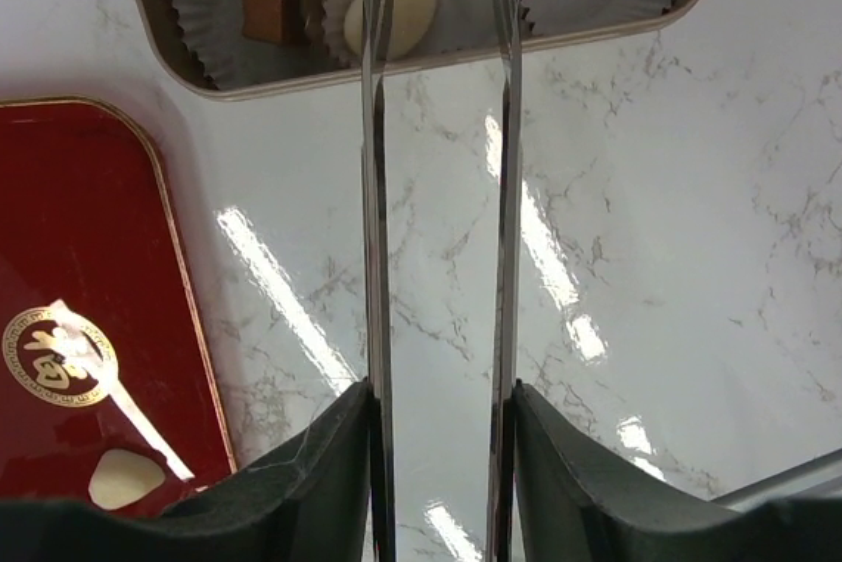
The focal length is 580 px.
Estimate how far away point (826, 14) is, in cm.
23.5
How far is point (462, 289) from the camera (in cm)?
27.9
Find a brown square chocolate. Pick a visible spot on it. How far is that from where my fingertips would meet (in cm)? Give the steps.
Where the fingertips would meet: at (440, 396), depth ~ 14.9 cm
Brown square chocolate: at (269, 0), depth ~ 19.6 cm
Forward = object depth - fingertip depth = 19.6 - 14.9 = 4.7 cm
Right of the fingertips ~ -6.0 cm
Down from the fingertips ~ -12.9 cm
Total distance = sqrt(forward**2 + right**2 + down**2) = sqrt(4.7**2 + (-6.0)**2 + (-12.9)**2) = 15.0 cm
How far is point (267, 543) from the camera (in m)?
0.06
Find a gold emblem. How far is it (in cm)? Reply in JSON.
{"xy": [62, 359], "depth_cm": 28.6}
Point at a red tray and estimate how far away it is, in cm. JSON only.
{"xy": [95, 366], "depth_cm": 28.8}
